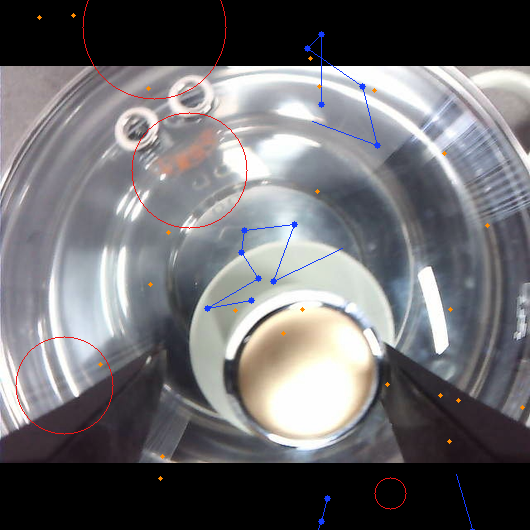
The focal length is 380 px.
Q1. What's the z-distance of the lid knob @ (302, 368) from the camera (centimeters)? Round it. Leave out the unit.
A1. 10

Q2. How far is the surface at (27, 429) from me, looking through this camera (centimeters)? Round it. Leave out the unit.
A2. 8

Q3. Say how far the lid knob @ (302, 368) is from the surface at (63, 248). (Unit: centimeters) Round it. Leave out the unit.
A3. 13

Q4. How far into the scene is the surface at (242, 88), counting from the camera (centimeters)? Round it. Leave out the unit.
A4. 16

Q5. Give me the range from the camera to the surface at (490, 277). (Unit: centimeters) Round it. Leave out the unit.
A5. 19

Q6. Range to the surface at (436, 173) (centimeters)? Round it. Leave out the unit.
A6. 19

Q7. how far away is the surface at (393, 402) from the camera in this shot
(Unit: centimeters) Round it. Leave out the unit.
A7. 11

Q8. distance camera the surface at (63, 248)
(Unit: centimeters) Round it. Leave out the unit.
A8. 17

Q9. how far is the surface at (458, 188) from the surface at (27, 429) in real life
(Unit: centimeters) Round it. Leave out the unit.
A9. 19

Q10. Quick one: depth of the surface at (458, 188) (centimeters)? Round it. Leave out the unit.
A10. 18

